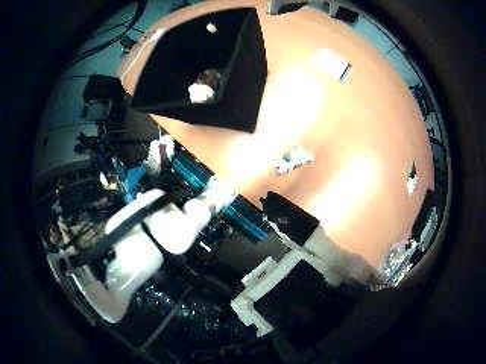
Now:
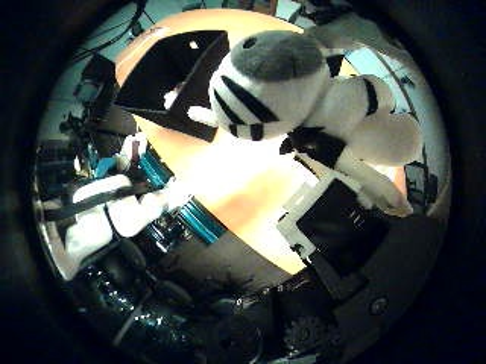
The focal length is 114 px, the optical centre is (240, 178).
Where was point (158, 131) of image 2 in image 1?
[188, 129]
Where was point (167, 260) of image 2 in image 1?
[209, 255]
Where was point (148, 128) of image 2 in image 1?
[175, 127]
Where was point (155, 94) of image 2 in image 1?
[177, 89]
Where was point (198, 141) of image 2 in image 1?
[237, 134]
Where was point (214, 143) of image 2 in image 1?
[257, 133]
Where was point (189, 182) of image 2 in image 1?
[233, 179]
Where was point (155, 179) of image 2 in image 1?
[193, 181]
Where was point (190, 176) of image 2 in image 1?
[234, 172]
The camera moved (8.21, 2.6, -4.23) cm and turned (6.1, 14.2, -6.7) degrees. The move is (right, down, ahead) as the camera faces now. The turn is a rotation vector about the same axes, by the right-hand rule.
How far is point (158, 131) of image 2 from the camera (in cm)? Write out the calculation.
Same point in image 1: (188, 129)
Lens distortion: too large to triangulate
Depth ≈ 46.6 cm
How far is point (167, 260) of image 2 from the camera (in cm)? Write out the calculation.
Same point in image 1: (209, 255)
Lens distortion: too large to triangulate
Depth ≈ 135.2 cm
